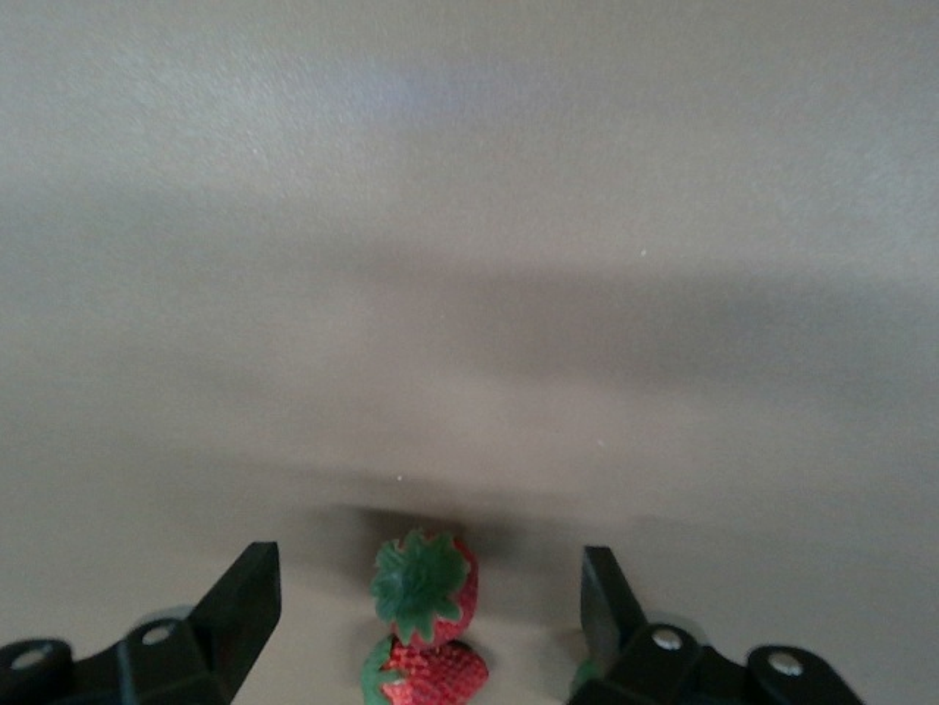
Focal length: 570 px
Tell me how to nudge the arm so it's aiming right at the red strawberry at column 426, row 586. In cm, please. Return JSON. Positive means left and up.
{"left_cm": 0.2, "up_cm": -0.5}

